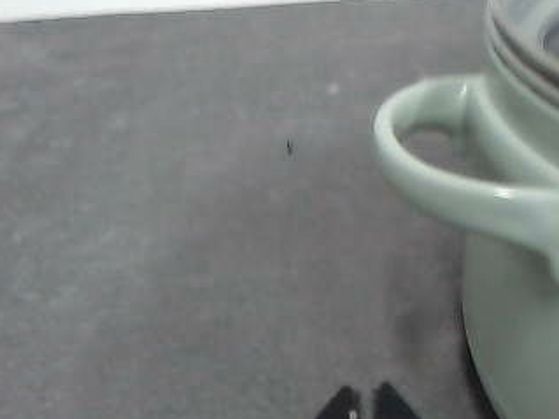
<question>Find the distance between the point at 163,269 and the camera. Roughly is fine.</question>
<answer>39cm</answer>
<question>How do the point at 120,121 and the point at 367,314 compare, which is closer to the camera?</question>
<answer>The point at 367,314</answer>
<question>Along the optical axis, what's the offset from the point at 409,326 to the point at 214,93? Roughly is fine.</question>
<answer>24cm</answer>
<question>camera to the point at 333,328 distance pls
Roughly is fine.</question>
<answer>33cm</answer>
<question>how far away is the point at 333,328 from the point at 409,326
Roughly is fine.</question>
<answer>3cm</answer>
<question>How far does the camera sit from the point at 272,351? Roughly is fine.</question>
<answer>33cm</answer>
